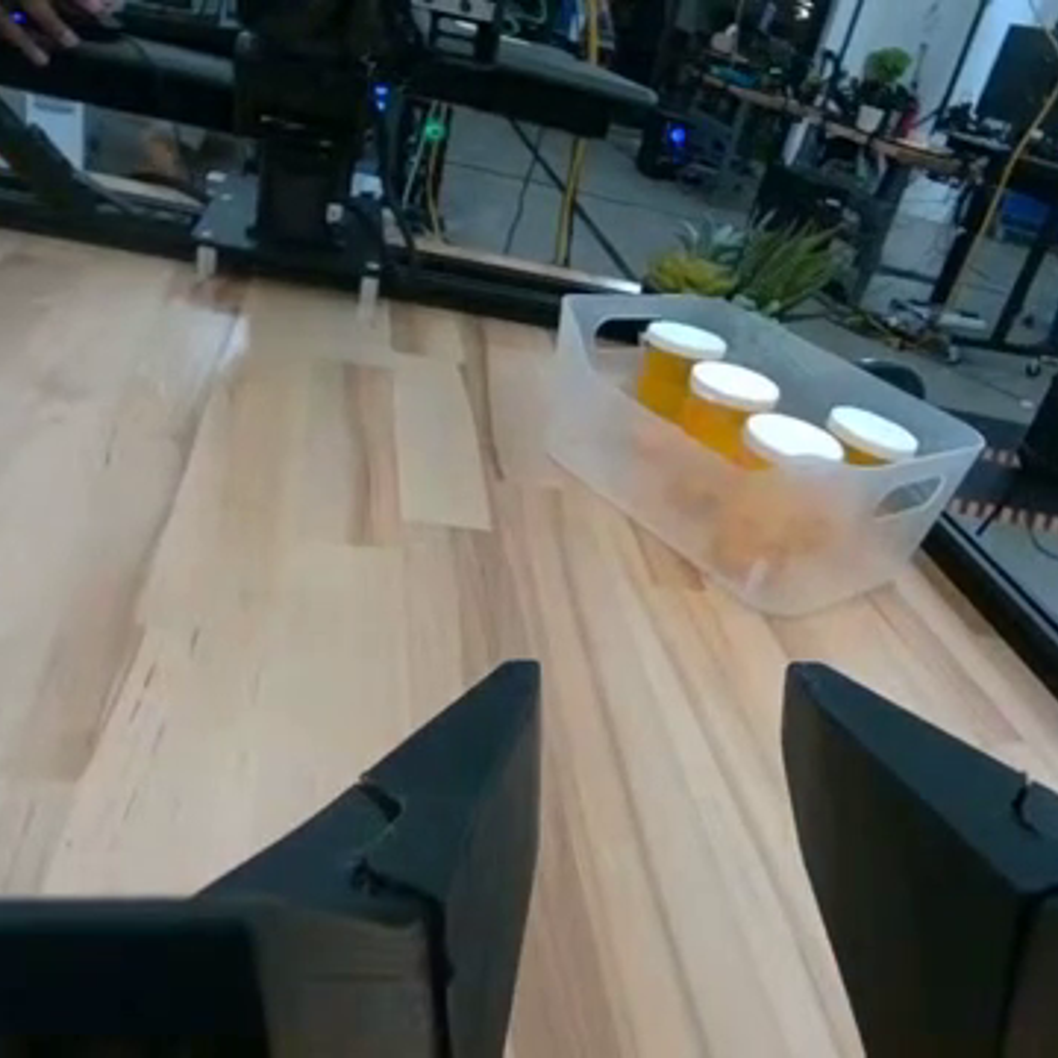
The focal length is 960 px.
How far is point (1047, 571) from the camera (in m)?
2.812
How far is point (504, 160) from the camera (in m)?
3.590
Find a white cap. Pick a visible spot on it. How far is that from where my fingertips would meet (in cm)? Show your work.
Where the fingertips would meet: pixel (681, 695), depth: about 10.9 cm
White cap: pixel (874, 436), depth: about 46.6 cm
Forward = object depth - fingertip depth = 46.6 - 10.9 = 35.7 cm
Right of the fingertips: about 12.9 cm
Down from the fingertips: about -6.5 cm
Total distance = sqrt(forward^2 + right^2 + down^2) = sqrt(35.7^2 + 12.9^2 + (-6.5)^2) = 38.5 cm
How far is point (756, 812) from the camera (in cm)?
31.8
